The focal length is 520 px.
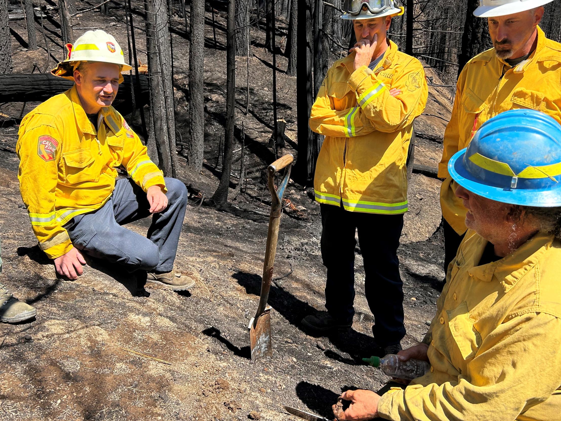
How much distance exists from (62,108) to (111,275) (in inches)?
46.5

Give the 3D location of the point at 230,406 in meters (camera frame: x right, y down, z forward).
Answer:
(-0.25, 0.98, 2.63)

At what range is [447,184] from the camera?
3.16 meters

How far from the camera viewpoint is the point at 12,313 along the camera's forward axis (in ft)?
9.67

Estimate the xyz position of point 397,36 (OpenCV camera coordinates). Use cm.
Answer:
(188, -280, 830)

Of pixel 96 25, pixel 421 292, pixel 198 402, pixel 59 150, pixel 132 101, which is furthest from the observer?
pixel 96 25

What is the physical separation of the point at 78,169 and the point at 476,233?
239cm

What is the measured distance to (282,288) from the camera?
450 centimetres

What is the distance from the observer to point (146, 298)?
11.8ft

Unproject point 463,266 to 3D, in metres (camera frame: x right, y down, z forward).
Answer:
(0.74, 0.22, 2.10)

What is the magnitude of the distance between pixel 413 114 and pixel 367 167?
432 mm

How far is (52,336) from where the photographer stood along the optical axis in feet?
9.52

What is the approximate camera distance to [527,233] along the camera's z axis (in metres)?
1.74

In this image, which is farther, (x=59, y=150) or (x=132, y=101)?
(x=132, y=101)

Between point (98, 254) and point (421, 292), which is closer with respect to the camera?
point (98, 254)

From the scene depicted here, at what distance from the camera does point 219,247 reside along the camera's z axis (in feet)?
17.4

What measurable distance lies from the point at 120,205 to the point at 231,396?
159cm

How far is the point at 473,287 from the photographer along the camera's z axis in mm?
1930

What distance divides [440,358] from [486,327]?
1.07 feet

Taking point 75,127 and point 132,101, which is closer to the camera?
point 75,127

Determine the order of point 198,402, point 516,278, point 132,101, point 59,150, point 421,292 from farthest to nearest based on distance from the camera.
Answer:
point 132,101 > point 421,292 > point 59,150 > point 198,402 > point 516,278

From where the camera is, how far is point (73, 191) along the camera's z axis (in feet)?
10.7

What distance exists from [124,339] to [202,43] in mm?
7939
